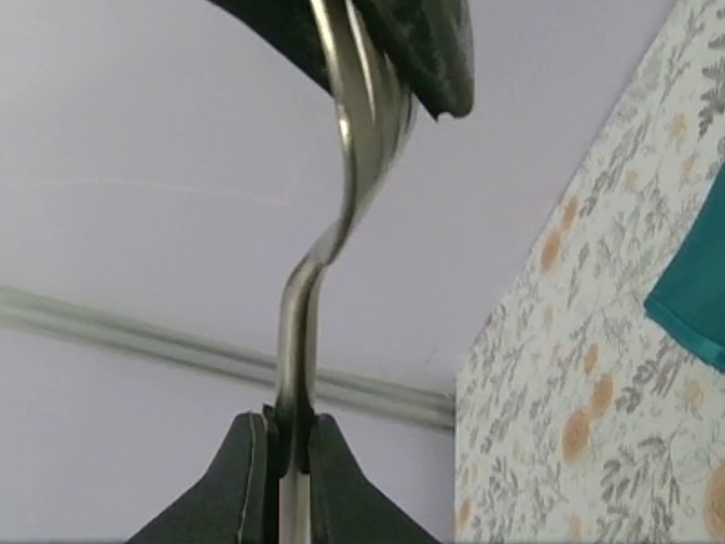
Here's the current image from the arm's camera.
Checking: how far is pixel (533, 95) from my camera right now? (Unit: centimeters) Round it. Format: JSON
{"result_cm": 65}
Tell which is farther away: pixel (421, 6) or pixel (452, 372). Format: JSON
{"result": "pixel (452, 372)"}
Camera-wise, pixel (191, 84) or pixel (100, 374), which is closer? Format: JSON
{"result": "pixel (191, 84)"}
How far does the camera sit from pixel (452, 379)? (Unit: centimeters) Round it. Format: JSON
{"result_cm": 89}
depth from camera for pixel (263, 398)
(Unit: centimeters) Round it. Format: JSON
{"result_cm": 86}
Find the distance between pixel (100, 374) and pixel (263, 398). (Unit: centimeters) Round it. Format: JSON
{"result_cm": 18}
